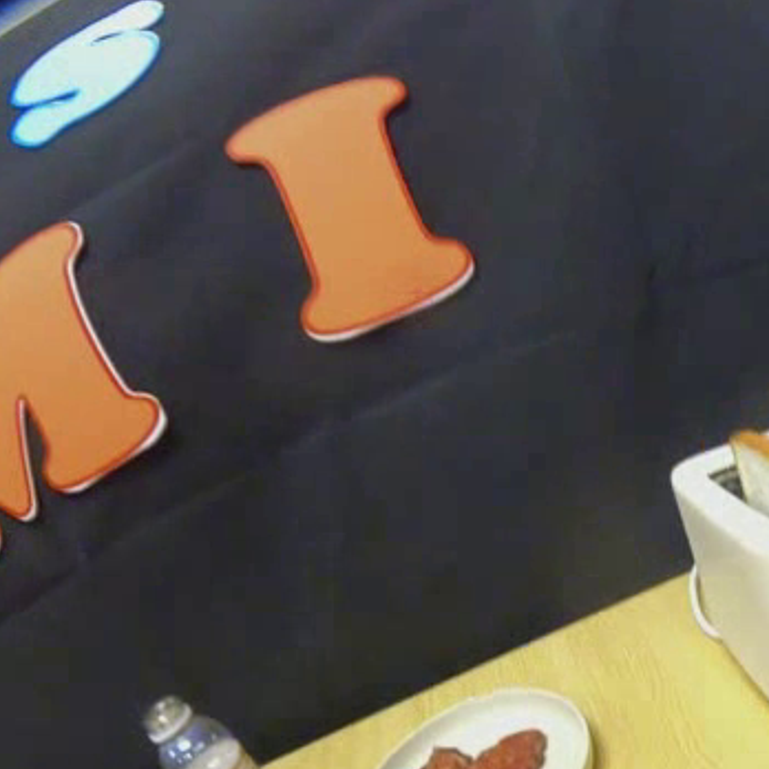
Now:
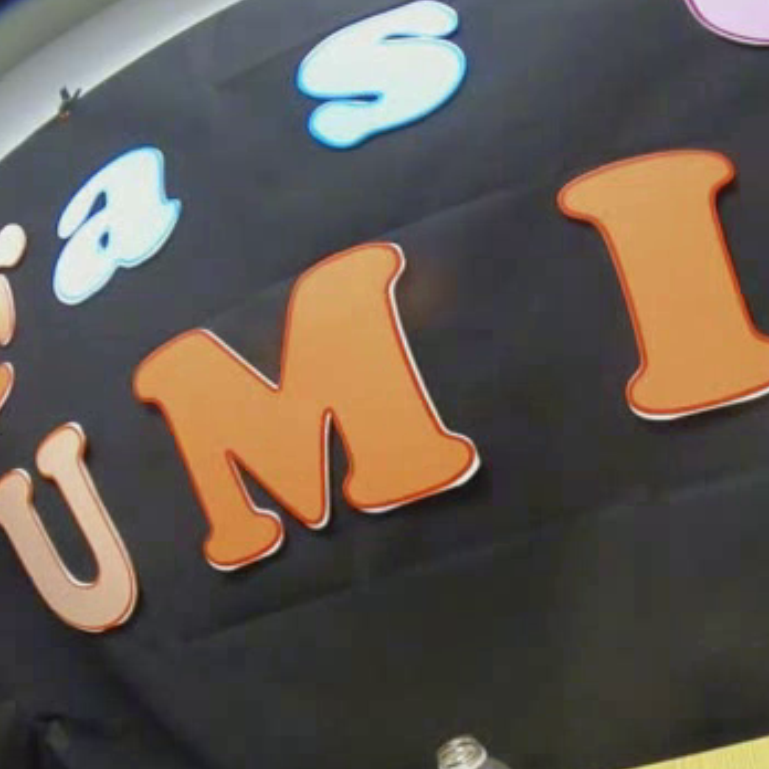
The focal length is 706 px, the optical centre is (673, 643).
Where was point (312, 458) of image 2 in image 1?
[12, 449]
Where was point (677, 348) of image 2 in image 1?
[347, 266]
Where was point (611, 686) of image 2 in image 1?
[338, 628]
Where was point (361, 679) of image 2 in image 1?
[105, 668]
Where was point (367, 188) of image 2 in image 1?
[56, 177]
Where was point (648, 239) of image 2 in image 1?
[314, 168]
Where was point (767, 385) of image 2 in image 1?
[447, 287]
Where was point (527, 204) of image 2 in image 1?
[201, 159]
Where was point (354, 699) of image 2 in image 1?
[105, 691]
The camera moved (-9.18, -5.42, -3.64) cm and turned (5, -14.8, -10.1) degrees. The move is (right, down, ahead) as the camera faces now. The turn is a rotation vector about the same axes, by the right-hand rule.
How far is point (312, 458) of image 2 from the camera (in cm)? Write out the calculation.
In image 1: (12, 449)
Lens distortion: too large to triangulate
Depth ≈ 64.4 cm
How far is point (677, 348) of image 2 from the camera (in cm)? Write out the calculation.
In image 1: (347, 266)
Lens distortion: too large to triangulate
Depth ≈ 61.4 cm
